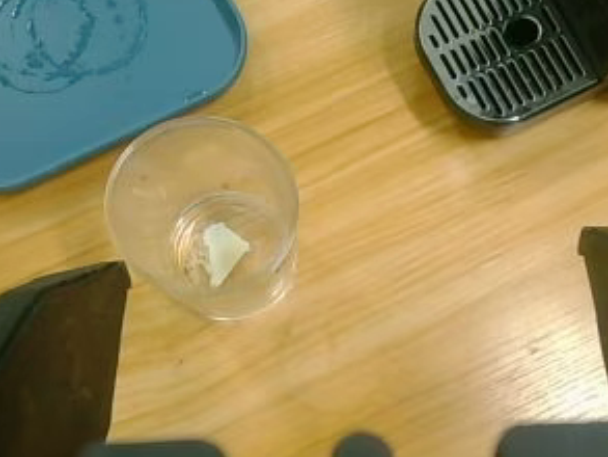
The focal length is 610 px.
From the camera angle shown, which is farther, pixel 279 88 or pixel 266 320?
pixel 279 88

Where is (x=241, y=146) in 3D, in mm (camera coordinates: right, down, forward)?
(-32, -41, 327)

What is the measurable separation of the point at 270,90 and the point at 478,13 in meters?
0.115

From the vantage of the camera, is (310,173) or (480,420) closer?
(480,420)

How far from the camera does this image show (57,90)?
0.343 meters

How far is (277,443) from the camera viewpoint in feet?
0.955

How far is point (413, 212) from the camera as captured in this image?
0.324m

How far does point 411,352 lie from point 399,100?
0.136 m

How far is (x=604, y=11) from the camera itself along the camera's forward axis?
0.966 ft

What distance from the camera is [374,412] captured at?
295 mm

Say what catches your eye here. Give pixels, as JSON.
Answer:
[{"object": "glass", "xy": [204, 214]}]

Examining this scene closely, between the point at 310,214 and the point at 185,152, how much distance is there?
71 millimetres

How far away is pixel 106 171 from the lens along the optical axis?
1.086ft

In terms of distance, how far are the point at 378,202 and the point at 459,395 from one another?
0.355ft

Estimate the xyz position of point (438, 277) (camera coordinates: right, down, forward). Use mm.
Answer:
(70, 25, 315)

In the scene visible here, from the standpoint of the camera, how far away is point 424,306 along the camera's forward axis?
0.310 meters

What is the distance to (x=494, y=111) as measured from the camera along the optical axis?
1.030ft

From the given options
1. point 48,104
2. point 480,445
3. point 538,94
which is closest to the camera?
point 480,445
